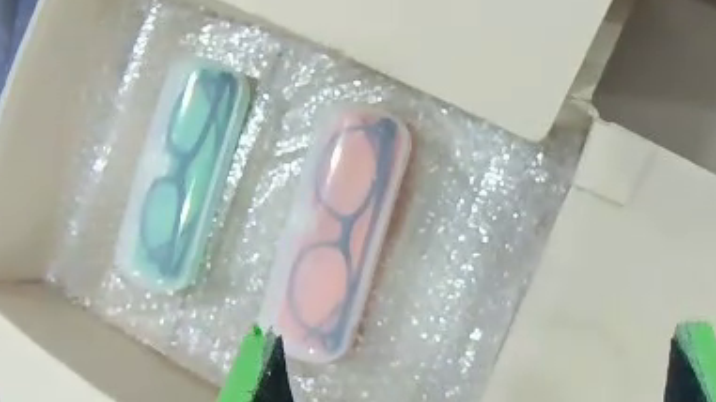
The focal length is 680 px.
1. how far away is the pink case from the camera in this shot
Use centimeters. Tell me briefly.
It's roughly 43.5 centimetres from the lens.
2. What is the length of the pink case at its widest or tallest, whichever is longer? Use centimeters. Tell me briefly.
Roughly 17.2 centimetres.
